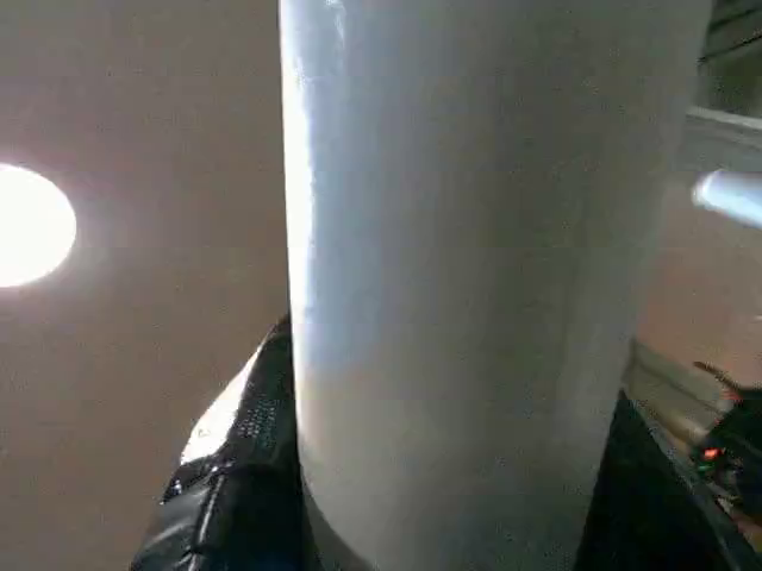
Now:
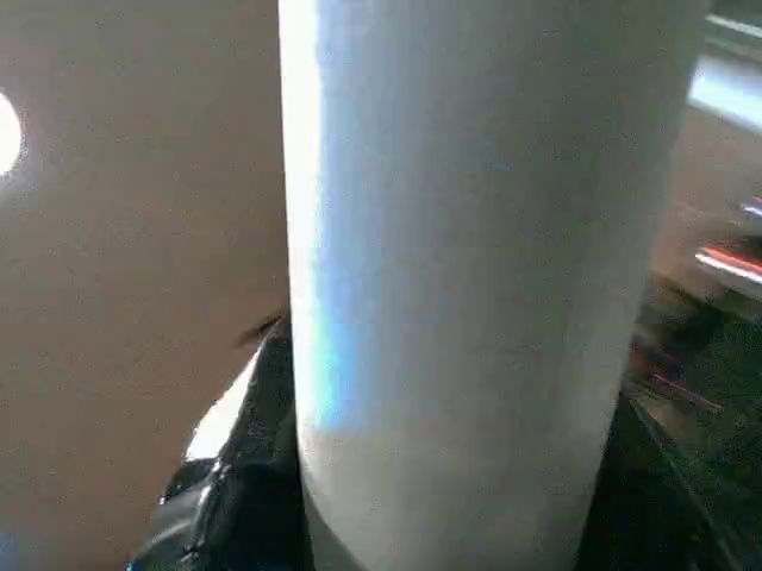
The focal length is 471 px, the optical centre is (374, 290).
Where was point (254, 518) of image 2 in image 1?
on the gripper
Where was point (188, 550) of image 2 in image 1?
on the gripper
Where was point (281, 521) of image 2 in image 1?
on the gripper
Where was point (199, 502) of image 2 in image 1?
on the gripper
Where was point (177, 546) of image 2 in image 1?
on the gripper
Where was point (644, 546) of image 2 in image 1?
on the gripper
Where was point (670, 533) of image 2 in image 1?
on the gripper
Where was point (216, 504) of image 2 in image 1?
on the gripper
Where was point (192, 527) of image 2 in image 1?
on the gripper
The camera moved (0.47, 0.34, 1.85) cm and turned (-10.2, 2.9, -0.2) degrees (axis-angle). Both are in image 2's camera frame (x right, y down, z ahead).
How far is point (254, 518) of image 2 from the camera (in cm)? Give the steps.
In image 1: it moves with the camera, so can't triangulate
Estimated depth ≈ 5.9 cm
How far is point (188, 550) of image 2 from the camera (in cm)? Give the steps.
In image 1: it moves with the camera, so can't triangulate
Estimated depth ≈ 5.3 cm
